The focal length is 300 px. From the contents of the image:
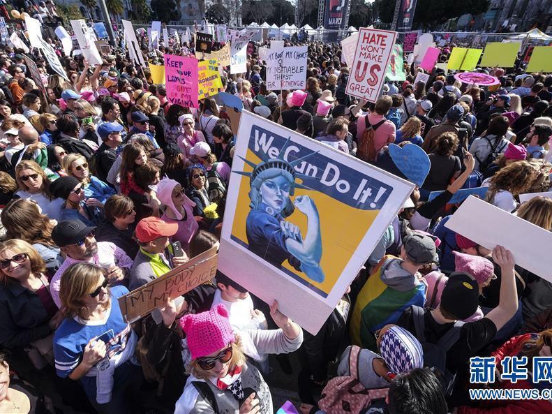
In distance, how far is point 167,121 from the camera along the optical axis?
5969 mm

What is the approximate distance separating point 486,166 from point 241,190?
5.21m

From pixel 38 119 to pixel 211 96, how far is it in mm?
3315

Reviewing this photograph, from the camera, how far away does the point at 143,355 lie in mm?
2131

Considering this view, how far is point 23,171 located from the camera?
10.6 feet

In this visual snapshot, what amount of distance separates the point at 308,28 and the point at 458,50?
2577cm

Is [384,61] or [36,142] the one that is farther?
[384,61]

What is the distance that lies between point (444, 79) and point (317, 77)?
4620 millimetres

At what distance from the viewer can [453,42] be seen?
26.1 metres

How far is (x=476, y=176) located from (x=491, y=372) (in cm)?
318

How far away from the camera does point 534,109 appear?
685cm

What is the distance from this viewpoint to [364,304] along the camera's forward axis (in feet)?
8.10

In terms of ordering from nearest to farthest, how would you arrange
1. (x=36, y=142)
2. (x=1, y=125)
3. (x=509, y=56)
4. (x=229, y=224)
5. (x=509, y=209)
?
(x=229, y=224)
(x=509, y=209)
(x=36, y=142)
(x=1, y=125)
(x=509, y=56)

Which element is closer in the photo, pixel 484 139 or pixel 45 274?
pixel 45 274

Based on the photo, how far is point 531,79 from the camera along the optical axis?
963cm

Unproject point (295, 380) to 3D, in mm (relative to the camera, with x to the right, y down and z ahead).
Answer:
(200, 1810, 3165)

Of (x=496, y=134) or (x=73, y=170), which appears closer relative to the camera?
(x=73, y=170)

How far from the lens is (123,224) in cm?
299

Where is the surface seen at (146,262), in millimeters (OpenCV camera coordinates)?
(-1092, 466, 2509)

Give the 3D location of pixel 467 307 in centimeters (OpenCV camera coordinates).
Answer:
(117, 62, 190)

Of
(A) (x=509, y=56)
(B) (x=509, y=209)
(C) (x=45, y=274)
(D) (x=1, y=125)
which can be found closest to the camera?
(C) (x=45, y=274)

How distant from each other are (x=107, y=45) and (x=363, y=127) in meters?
15.9

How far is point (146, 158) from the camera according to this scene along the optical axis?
3731mm
